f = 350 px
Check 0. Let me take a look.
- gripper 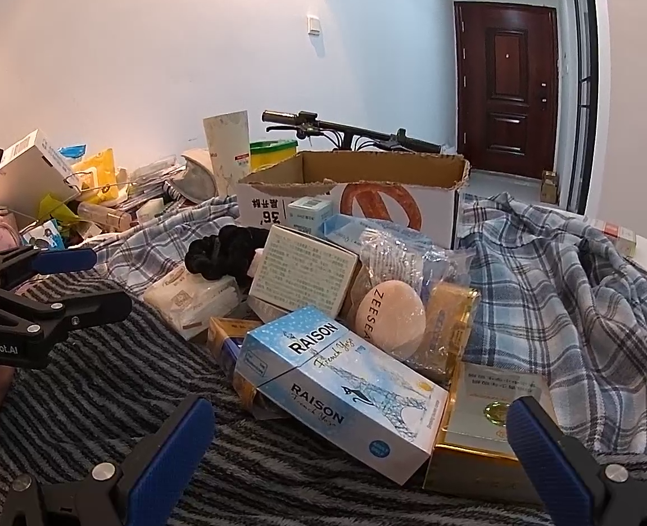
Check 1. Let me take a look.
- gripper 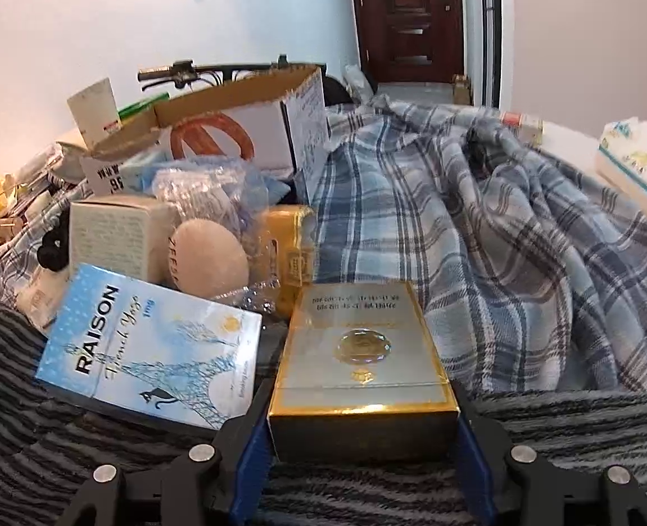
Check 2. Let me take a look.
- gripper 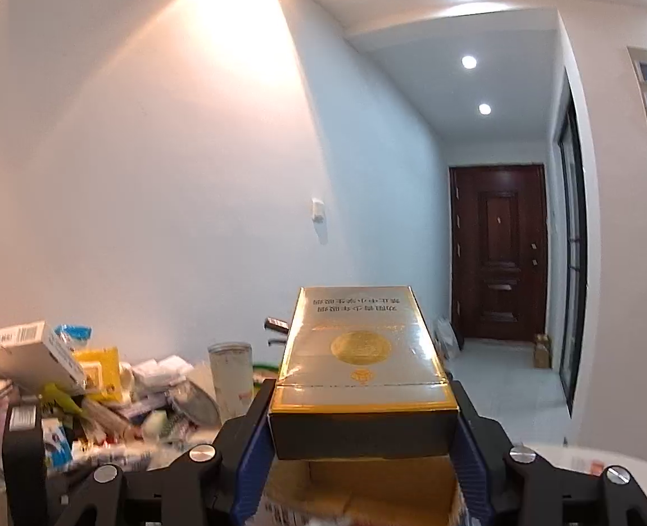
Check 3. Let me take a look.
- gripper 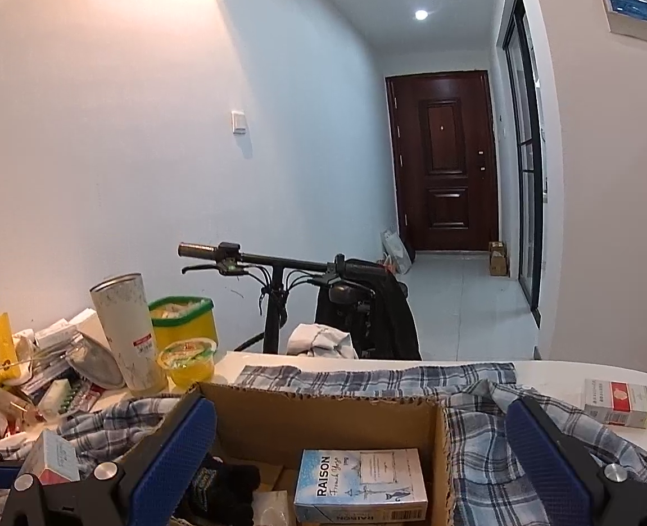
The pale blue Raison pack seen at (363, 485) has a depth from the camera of 0.195 meters.
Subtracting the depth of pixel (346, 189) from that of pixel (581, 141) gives -1.479 meters.
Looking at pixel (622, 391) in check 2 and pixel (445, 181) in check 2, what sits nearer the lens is pixel (622, 391) in check 2.
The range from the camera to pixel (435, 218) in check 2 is 3.371 meters.
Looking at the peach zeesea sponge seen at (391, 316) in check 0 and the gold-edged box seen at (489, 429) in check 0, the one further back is the peach zeesea sponge.
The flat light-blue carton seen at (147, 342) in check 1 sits 0.119 meters from the camera.
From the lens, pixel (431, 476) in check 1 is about 0.089 meters away.
